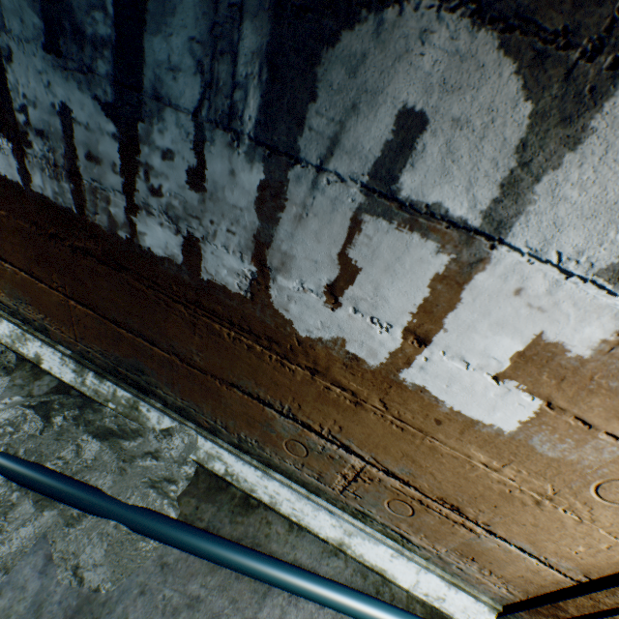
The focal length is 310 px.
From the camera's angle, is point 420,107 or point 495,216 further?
point 495,216

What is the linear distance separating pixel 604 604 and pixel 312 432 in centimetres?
119

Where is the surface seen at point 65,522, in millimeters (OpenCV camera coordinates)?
(-1039, 908, 1317)

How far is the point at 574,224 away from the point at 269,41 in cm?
76

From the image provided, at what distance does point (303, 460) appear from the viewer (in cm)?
144

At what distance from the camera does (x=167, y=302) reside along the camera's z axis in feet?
4.07

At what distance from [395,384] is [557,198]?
65 cm

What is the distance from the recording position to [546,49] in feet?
1.76

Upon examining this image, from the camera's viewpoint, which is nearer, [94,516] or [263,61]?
[263,61]

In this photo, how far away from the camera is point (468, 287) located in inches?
30.7

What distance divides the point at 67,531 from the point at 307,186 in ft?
5.52

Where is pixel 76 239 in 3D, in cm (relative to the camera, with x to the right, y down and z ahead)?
(-94, -28, 126)

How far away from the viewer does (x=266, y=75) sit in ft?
2.35

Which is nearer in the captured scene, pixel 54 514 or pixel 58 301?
pixel 54 514

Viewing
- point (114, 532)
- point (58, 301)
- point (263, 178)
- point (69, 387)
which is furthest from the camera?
point (69, 387)

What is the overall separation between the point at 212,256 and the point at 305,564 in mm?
1479

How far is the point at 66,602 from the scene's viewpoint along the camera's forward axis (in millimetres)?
1166

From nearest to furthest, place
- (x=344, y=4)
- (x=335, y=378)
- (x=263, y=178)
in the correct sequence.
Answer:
(x=344, y=4)
(x=263, y=178)
(x=335, y=378)

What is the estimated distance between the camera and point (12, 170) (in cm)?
120

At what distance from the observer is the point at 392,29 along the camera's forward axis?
597 millimetres

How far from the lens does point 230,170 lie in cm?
86

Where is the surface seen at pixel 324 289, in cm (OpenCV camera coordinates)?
(5, -6, 94)

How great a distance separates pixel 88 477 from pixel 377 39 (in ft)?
6.40
